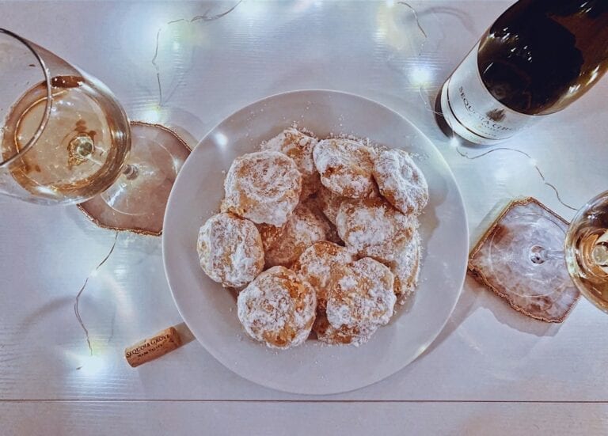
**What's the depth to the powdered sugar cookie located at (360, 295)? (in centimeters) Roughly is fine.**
roughly 40 cm

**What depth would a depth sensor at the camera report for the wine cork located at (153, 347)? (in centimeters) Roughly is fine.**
roughly 45 cm

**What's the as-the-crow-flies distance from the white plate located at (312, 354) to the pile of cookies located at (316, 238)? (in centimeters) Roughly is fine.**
roughly 9 cm

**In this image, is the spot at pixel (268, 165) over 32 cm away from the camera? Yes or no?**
yes

